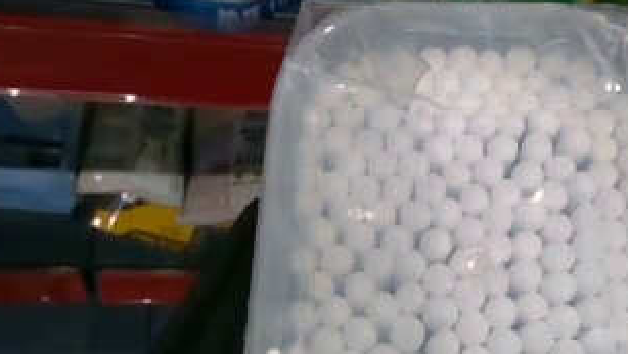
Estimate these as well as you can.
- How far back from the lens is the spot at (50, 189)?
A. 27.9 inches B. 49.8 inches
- A.
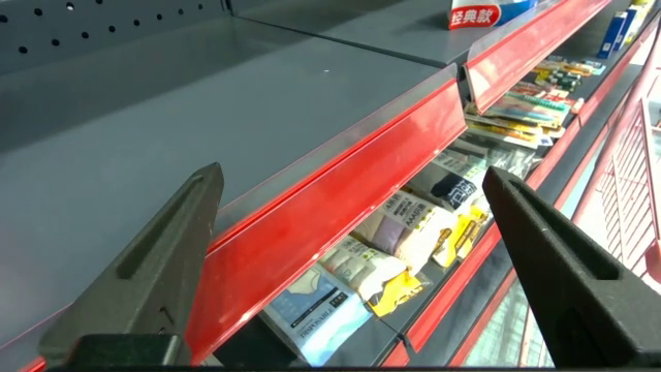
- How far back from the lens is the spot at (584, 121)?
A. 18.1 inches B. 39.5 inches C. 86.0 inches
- B.
